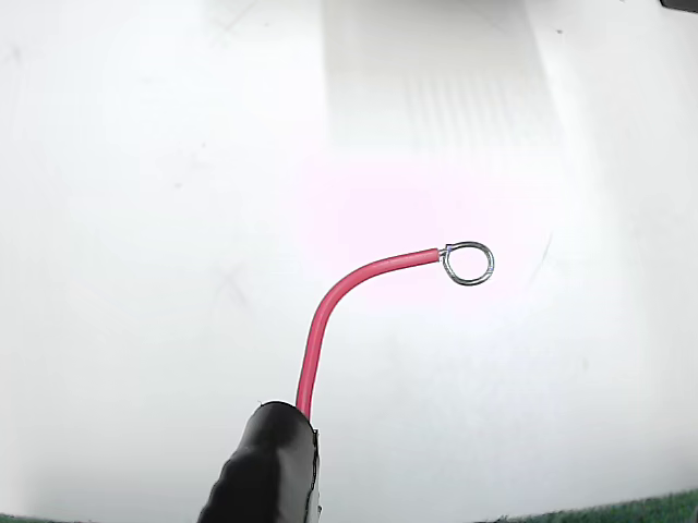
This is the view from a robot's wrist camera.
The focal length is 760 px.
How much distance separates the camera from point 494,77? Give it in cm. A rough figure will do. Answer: 29 cm.
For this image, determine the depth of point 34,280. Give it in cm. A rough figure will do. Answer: 25 cm.
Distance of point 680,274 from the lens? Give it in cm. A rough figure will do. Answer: 25 cm.
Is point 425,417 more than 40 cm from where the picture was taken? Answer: Nope.
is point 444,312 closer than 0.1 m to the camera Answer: Nope.
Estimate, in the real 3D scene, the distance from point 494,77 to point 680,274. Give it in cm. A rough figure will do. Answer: 11 cm.
